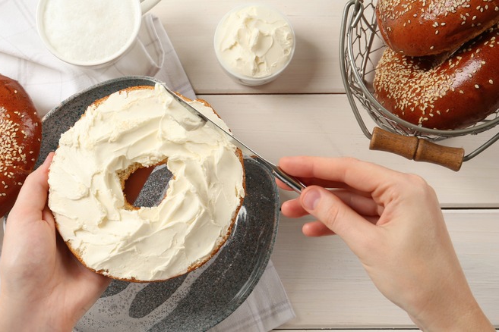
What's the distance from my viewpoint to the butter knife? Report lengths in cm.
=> Roughly 50.4 centimeters.
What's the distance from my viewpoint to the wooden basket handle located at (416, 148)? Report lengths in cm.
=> Roughly 49.9 centimeters.
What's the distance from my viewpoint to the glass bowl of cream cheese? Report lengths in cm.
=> Roughly 55.9 centimeters.
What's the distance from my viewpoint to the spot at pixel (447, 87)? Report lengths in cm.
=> Roughly 48.9 centimeters.
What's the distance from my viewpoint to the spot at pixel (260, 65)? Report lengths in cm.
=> Roughly 57.1 centimeters.
